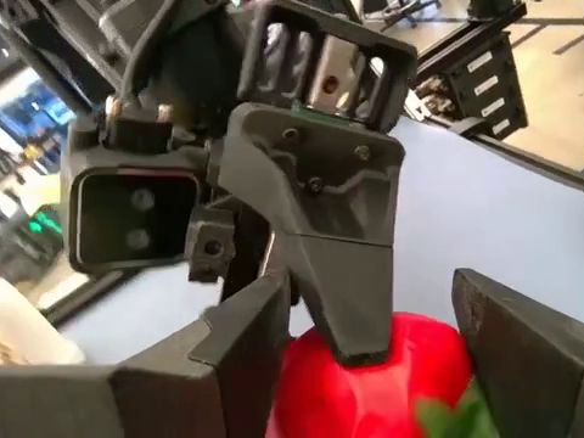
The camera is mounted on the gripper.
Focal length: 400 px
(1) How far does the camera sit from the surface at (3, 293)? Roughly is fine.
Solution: ~509 mm.
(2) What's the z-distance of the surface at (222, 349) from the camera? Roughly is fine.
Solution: ~66 mm.
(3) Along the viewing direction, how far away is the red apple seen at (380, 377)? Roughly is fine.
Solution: ~87 mm.
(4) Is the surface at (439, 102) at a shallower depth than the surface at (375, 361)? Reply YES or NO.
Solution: NO.
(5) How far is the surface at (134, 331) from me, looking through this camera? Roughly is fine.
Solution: ~551 mm.
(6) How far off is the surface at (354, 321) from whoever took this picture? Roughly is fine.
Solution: ~94 mm.
